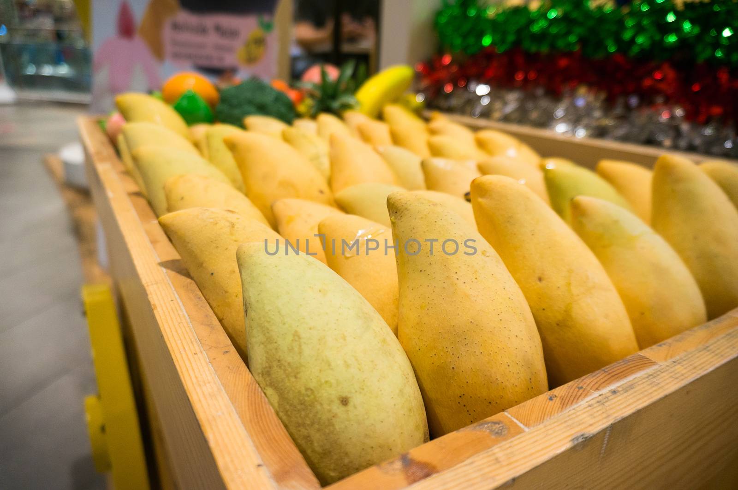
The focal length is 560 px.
The distance separating the spot at (x=586, y=277) and the orange fruit at (x=192, y=85) is roughly 27.1 inches.
From the lens, the banana at (x=383, y=88) is about 39.8 inches away.
In camera coordinates, the orange fruit has a depth of 34.4 inches.
From the lens, the yellow mango at (x=460, y=316) is about 14.9 inches away.
